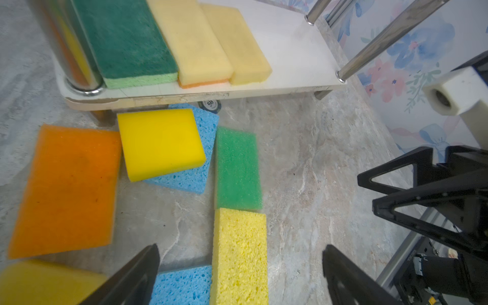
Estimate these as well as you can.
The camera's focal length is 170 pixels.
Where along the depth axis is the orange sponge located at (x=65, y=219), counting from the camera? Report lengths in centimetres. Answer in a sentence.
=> Measured from the camera, the orange sponge located at (x=65, y=219) is 15.8 centimetres away.
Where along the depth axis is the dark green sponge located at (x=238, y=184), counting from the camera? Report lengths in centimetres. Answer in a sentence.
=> Measured from the camera, the dark green sponge located at (x=238, y=184) is 24.4 centimetres away.
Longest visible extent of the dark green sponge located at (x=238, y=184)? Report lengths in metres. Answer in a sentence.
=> The estimated length of the dark green sponge located at (x=238, y=184) is 0.114 metres.
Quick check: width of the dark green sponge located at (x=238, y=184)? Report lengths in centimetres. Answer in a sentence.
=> To grasp the dark green sponge located at (x=238, y=184), the gripper must open about 6.8 centimetres.
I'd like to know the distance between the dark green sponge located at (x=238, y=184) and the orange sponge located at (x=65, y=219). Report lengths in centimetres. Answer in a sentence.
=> The dark green sponge located at (x=238, y=184) and the orange sponge located at (x=65, y=219) sit about 18.2 centimetres from each other.
